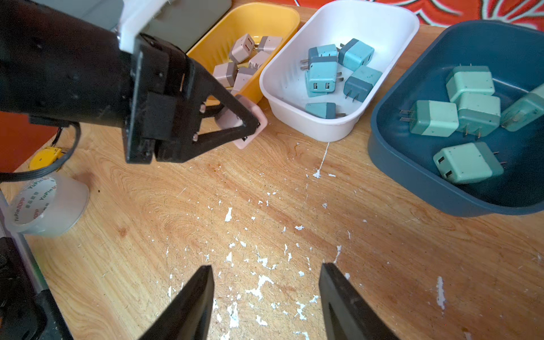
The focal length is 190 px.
Is the surface at x=363, y=38 nearer to the camera than the surface at x=465, y=101, or the other way round? Reply in plain English.
=> I'd say the surface at x=465, y=101.
which is nearer, the surface at x=489, y=297 or the surface at x=465, y=187
Reply in plain English.
=> Pretty sure it's the surface at x=489, y=297.
Depth of the surface at x=223, y=238 from the viewer? Reply in plain English.
=> Estimated at 10.5 inches.
The surface at x=371, y=209 is how far from the camera? Reply in plain English.
=> I'd say 9.7 inches.
Check: the surface at x=462, y=82 nearer than 8.1 inches to camera? Answer yes or no.
=> No.
how far between the surface at x=465, y=187 and the surface at x=223, y=238
Reply in plain English.
=> The distance is about 12.3 inches.
